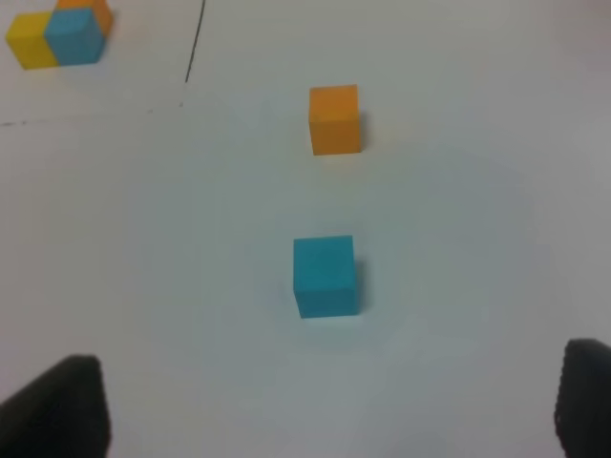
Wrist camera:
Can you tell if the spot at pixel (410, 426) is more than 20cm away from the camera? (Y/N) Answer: Y
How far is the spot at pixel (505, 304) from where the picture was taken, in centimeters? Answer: 38.9cm
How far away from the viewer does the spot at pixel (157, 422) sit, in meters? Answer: 0.362m
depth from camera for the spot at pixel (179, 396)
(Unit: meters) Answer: 0.371m
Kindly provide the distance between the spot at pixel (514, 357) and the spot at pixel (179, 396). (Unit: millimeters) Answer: 212mm
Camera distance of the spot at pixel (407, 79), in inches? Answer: 21.4in
